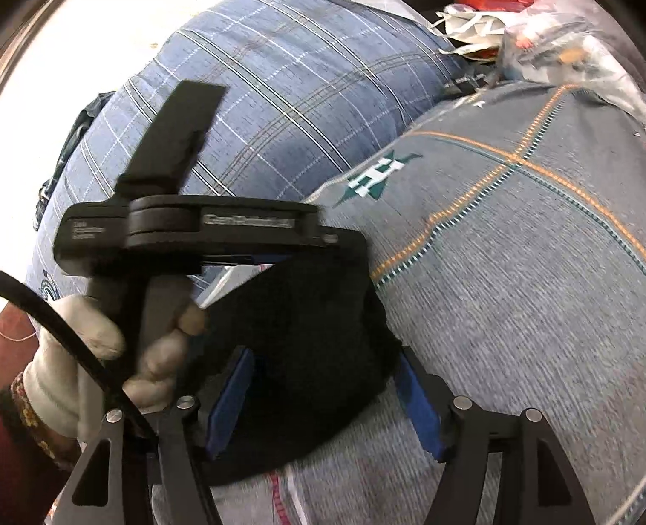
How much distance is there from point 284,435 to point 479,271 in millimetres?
137

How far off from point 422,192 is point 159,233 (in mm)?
184

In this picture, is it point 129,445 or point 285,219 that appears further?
point 285,219

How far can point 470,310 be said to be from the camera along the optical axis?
11.2 centimetres

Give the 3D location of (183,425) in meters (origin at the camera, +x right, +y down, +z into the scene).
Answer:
(-0.043, 0.049, 0.060)

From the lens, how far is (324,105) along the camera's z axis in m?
0.348

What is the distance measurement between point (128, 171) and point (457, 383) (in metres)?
0.176

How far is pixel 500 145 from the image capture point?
165mm

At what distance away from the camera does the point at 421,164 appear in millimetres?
222

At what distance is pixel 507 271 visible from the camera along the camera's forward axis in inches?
4.31

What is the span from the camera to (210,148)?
0.355 m

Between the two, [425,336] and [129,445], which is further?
[425,336]

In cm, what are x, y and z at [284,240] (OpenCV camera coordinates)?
(-1.5, -0.9, 9.9)

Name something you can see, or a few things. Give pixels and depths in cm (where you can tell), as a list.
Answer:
- black pants (301, 341)
- grey patterned bedspread (518, 286): 10.1 cm
- black cable (58, 333)
- large blue plaid pillow (284, 107): 34.4 cm

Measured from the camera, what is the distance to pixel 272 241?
0.097m

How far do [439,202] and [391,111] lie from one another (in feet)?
0.919

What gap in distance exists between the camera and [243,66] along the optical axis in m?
0.320
